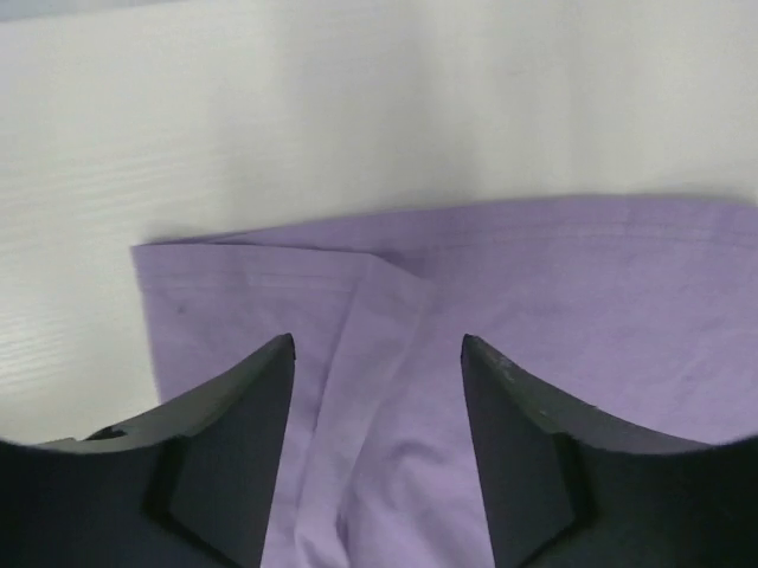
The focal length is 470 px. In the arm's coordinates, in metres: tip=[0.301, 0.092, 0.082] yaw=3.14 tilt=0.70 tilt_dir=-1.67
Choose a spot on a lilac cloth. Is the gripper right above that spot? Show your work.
Lilac cloth: at (620, 298)
Spot straight below the gripper: (356, 292)
Error right in the picture ≈ 0.134 m
Error up in the picture ≈ -0.005 m
Picture right, in the arm's axes = (cos(yaw), sin(yaw)) = (cos(3.14), sin(3.14)) = (-1.000, 0.002)
Picture up, in the arm's axes = (-sin(yaw), cos(yaw)) = (-0.002, -1.000)
Move = error right · picture right + error up · picture up = 0.134 · (-1.000, 0.002) + (-0.005) · (-0.002, -1.000) = (-0.134, 0.005) m
Goal = tip + move = (0.301, 0.092) + (-0.134, 0.005) = (0.167, 0.097) m
Length of the move = √((-0.134)² + 0.005²) = 0.134 m
Lined up (within 0.02 m)? 0.134 ≥ 0.02, so no
